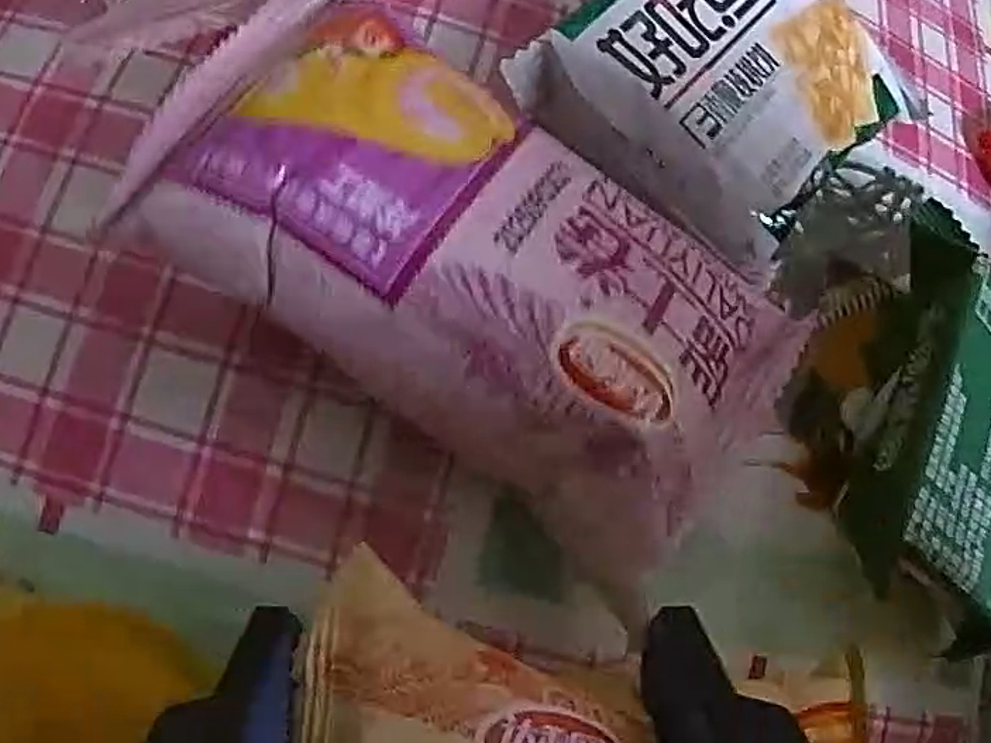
1. If the pink packet at pixel (512, 301) and the green packet at pixel (950, 492) swapped places, which way would the green packet at pixel (950, 492) have to move across the image, left or right?
Left.
2. From the camera, which is not to the right of the other, the green packet at pixel (950, 492) or the pink packet at pixel (512, 301)?
The pink packet.
3. If the items were numbered upward starting from the bottom of the picture, which of the green packet at pixel (950, 492) or the pink packet at pixel (512, 301) gets the larger number?
The pink packet.
4. If objects in the photo were listed from top to bottom, which of the pink packet at pixel (512, 301) or the green packet at pixel (950, 492) would come earlier?
The pink packet.
